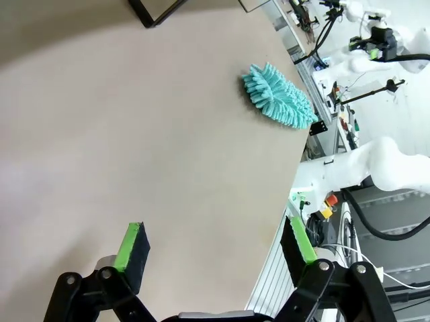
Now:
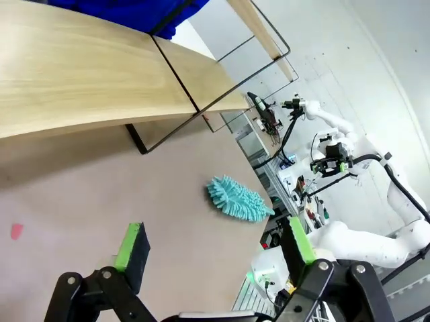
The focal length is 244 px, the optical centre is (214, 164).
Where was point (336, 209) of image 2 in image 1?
[366, 122]
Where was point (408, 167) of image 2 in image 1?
out of view
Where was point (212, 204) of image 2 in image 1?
[250, 102]
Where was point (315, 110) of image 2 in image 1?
[357, 11]
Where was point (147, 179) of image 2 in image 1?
[154, 63]
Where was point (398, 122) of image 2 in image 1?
out of view
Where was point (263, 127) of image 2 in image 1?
[297, 22]
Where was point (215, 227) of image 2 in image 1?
[253, 134]
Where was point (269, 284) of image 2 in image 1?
[304, 204]
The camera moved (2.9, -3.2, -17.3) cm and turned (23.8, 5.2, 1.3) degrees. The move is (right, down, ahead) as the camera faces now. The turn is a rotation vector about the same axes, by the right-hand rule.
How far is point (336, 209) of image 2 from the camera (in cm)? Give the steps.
Same point in image 1: (366, 122)
Lens distortion: too large to triangulate
Estimated depth ≈ 343.8 cm
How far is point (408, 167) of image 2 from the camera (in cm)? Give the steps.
Same point in image 1: out of view, so can't triangulate
Estimated depth ≈ 266.2 cm
